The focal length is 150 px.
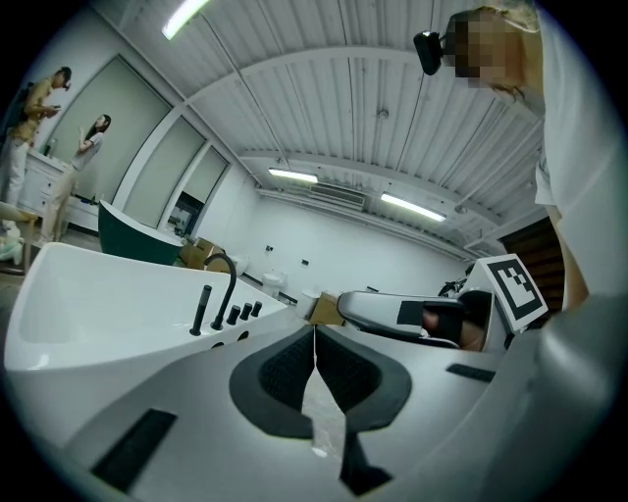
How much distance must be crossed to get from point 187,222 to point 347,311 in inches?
162.49

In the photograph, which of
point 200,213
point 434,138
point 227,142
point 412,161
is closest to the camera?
point 434,138

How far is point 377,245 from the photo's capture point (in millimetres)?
3434

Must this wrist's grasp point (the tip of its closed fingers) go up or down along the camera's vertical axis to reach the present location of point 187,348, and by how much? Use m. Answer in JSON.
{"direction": "down", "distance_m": 0.277}

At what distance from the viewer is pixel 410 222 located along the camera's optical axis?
321.0 centimetres

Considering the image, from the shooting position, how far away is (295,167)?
3.043m

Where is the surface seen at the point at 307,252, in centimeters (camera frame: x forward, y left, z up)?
(379.9, 14.5, -4.4)

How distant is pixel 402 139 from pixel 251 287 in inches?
98.67

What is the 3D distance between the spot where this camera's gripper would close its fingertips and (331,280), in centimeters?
351.8

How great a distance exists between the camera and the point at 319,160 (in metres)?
2.383

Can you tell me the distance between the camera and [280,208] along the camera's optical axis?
425.1cm

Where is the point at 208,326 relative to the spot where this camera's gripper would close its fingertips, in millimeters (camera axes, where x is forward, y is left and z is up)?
(389, 440, -258)

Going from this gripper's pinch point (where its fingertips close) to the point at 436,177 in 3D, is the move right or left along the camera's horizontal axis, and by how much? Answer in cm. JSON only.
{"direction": "right", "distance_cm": 185.8}

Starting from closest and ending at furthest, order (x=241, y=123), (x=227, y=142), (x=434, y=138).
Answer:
(x=434, y=138) → (x=241, y=123) → (x=227, y=142)

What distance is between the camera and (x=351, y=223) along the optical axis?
3.684 meters

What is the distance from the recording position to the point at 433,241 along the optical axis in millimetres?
2770

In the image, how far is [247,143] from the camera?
2689 mm

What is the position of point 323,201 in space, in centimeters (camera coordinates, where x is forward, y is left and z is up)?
(351.4, -24.6, 121.0)

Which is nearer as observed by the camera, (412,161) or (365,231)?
(412,161)

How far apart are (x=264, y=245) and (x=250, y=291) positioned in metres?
3.043

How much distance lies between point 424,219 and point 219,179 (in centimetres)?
490.8

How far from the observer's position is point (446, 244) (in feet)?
8.727

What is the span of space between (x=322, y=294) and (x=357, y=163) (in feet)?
7.836

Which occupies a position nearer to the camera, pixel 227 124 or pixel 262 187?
pixel 227 124

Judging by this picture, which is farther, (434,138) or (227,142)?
(227,142)

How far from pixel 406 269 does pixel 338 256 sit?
1.695 m

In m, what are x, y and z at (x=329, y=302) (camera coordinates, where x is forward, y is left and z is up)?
(2.608, -0.291, -0.946)
